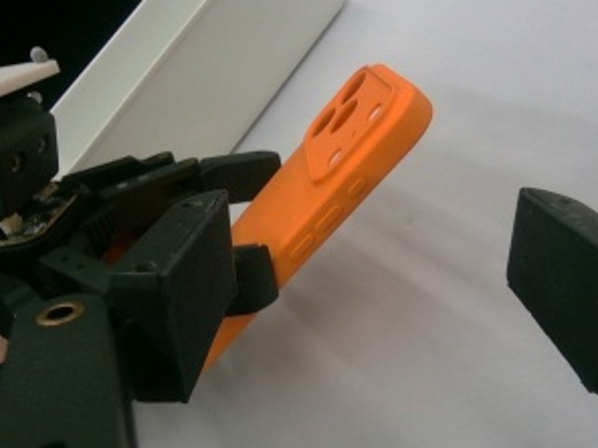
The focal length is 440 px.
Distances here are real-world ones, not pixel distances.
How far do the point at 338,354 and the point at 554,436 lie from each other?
10.8 cm

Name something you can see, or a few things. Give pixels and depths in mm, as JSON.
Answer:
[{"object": "case", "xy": [358, 156], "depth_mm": 138}, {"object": "white wall", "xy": [219, 55], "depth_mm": 332}]

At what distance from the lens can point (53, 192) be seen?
19.7 cm

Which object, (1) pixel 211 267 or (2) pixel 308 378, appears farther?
(2) pixel 308 378

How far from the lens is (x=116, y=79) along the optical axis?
1.270 feet

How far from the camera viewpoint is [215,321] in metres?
0.09

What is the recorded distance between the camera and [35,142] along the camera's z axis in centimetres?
18.5

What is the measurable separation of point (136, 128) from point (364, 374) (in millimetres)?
226

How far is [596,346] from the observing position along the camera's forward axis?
0.07 metres

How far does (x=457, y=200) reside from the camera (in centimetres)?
23.7

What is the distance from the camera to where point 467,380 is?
7.56 inches

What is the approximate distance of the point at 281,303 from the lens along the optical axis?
27.2 centimetres

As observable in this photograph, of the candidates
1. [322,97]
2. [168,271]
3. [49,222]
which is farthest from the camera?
[322,97]

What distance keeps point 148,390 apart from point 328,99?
0.964 feet

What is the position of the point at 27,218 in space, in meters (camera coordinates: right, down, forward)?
(-0.105, -0.002, 0.180)

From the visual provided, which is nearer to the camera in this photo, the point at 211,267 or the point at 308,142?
the point at 211,267

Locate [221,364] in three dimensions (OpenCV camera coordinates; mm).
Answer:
(-48, 87, 276)

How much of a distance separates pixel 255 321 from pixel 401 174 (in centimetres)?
12.9
